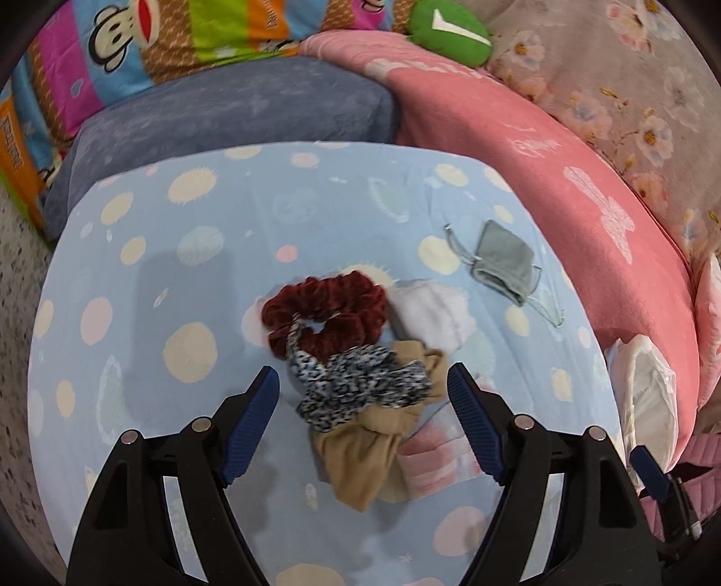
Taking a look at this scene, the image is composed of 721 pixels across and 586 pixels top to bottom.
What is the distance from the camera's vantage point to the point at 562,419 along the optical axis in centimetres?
20.4

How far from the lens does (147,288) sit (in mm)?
193

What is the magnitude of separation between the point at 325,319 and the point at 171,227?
7.42 inches

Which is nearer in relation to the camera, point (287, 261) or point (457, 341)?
point (457, 341)

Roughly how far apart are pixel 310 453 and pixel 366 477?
0.045m

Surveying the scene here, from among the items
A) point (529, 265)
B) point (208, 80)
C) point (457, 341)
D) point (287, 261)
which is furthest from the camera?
point (208, 80)

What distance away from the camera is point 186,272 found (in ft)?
0.682

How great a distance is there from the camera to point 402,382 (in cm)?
14.6

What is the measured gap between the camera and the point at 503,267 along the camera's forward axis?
10.33 inches

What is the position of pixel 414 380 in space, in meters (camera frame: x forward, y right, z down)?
(0.147, 0.030, 0.049)

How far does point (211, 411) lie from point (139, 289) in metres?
0.130

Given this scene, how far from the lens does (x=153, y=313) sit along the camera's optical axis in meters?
0.184

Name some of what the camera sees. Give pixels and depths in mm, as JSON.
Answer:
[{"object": "black-and-white patterned scrunchie", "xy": [356, 383], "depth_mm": 147}, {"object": "white rolled cloth", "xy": [431, 311], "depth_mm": 196}]

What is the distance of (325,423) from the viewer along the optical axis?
5.81 inches

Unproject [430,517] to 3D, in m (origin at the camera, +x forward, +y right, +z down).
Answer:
(0.151, 0.051, 0.167)

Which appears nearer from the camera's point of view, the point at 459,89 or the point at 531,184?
the point at 531,184

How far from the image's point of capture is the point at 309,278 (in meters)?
0.198

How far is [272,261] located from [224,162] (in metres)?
0.170
